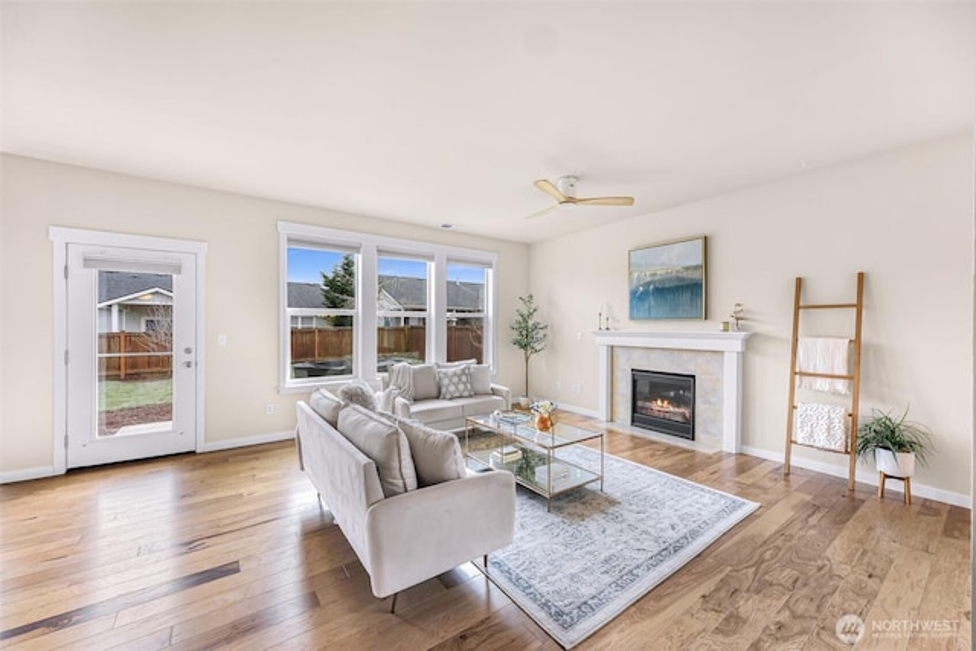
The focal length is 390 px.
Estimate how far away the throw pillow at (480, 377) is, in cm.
477.3
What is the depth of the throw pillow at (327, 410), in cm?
259.6
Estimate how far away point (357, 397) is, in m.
2.795
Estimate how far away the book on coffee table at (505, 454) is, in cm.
332.1
